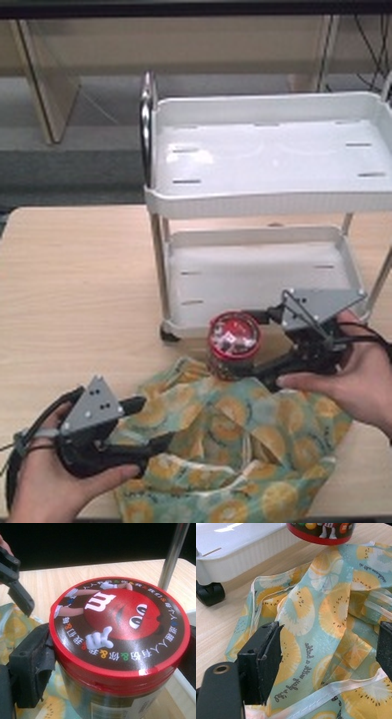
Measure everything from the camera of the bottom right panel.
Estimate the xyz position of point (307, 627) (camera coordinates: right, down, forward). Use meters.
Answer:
(0.012, 0.006, 0.156)

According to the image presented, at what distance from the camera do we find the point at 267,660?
0.080 meters

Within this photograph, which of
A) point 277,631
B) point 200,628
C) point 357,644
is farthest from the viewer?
point 200,628

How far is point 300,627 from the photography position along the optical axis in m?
0.156

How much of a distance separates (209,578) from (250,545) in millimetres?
62

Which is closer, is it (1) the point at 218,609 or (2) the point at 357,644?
(2) the point at 357,644

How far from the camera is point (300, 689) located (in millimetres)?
141

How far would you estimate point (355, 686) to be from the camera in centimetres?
15.3

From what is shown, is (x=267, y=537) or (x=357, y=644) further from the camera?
(x=267, y=537)

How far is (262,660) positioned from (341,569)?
13.2 centimetres

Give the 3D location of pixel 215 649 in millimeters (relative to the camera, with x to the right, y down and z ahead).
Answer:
(-90, 33, 217)

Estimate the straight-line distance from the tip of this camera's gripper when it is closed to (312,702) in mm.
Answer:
65

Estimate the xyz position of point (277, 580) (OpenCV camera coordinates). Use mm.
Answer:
(-20, -49, 220)

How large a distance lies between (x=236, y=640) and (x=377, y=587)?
0.533ft

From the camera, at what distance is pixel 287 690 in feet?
0.456

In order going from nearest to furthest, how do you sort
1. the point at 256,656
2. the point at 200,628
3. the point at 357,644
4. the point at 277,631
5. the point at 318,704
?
the point at 256,656 → the point at 277,631 → the point at 318,704 → the point at 357,644 → the point at 200,628

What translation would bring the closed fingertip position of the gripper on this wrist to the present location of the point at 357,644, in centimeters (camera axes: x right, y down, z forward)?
(4.0, 1.6, 6.0)

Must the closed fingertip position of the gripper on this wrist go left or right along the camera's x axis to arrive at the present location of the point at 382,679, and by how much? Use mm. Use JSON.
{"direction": "right", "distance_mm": 57}

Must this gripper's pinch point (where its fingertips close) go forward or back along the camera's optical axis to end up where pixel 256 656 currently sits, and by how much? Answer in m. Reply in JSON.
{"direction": "back", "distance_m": 0.040}

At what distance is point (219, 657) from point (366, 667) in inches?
6.35

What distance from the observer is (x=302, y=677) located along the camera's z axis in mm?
143

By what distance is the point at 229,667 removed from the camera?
0.227ft

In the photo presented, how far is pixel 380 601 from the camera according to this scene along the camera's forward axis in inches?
7.59

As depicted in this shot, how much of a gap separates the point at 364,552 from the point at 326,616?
0.100 m

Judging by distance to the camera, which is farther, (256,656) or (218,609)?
(218,609)

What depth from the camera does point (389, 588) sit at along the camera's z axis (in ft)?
0.627

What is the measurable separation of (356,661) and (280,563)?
224 mm
